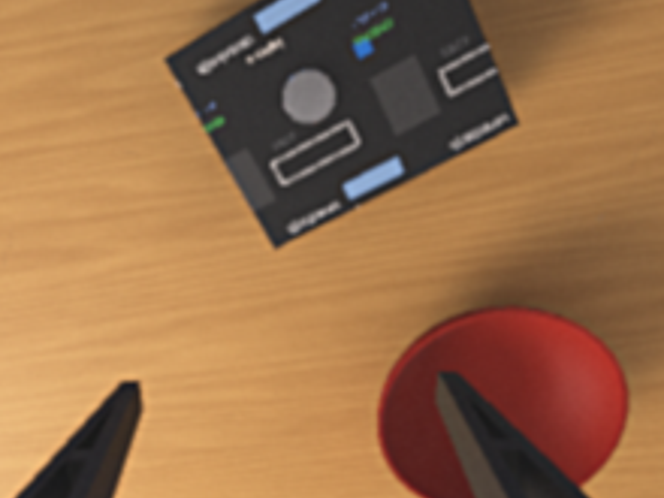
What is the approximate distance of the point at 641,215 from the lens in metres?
0.37

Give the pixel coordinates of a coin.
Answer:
[309, 95]

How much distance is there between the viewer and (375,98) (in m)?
0.29

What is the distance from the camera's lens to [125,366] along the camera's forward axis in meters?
0.38

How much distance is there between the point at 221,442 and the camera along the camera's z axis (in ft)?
1.33

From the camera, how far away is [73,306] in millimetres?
364

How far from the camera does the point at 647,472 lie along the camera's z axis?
1.416ft

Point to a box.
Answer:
[375, 67]

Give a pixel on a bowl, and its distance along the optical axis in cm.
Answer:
[514, 372], 39.4 cm
